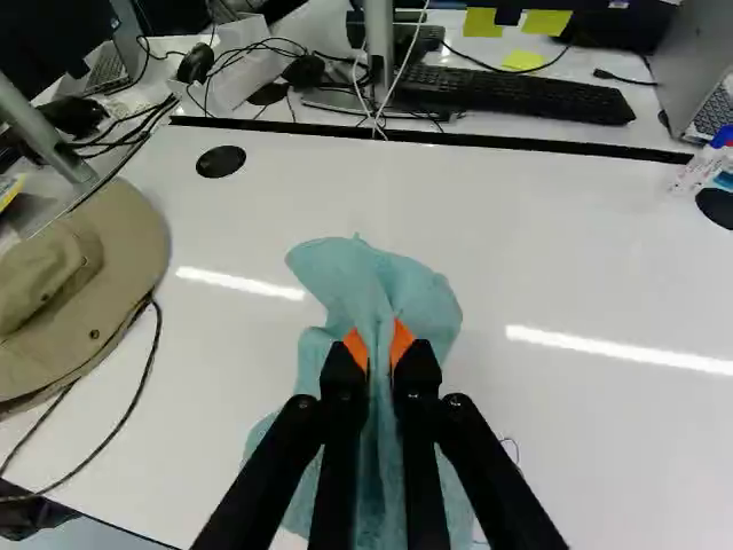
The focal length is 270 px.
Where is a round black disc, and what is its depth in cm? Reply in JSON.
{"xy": [220, 159], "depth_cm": 49.4}
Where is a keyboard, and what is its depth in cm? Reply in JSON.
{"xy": [521, 95], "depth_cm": 49.4}
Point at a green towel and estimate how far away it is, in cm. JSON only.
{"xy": [377, 276], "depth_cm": 16.4}
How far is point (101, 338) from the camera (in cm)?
32.2
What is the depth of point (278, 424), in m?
0.113
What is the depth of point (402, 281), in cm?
16.9
